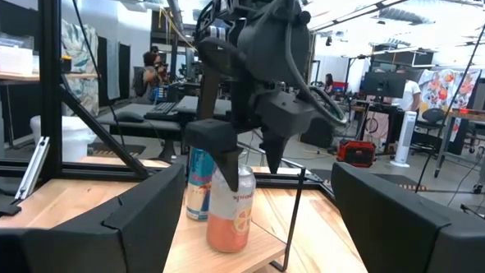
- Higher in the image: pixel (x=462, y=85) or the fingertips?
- pixel (x=462, y=85)
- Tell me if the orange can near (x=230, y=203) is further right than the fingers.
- nope
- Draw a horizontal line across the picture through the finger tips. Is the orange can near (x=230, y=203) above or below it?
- below
